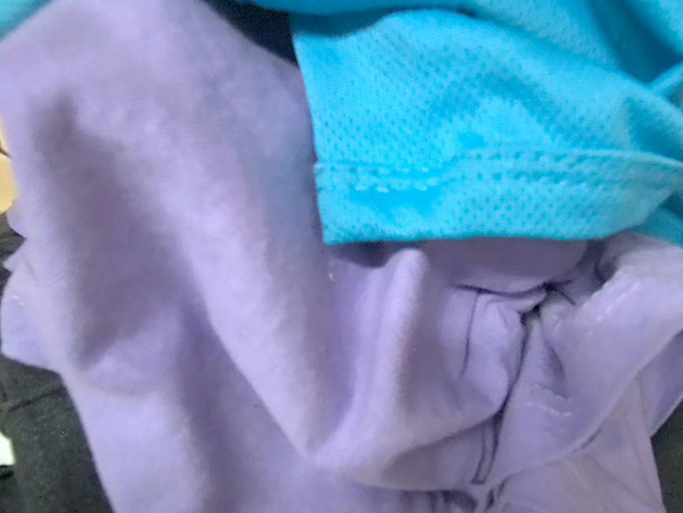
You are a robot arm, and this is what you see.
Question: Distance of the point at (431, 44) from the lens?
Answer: around 3.5 inches

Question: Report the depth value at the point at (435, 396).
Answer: around 4.1 inches

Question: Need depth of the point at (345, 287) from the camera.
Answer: around 4.1 inches

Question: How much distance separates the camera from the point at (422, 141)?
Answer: around 3.7 inches

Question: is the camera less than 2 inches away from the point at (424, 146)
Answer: no

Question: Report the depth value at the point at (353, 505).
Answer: around 4.1 inches

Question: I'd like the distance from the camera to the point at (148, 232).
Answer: around 3.7 inches

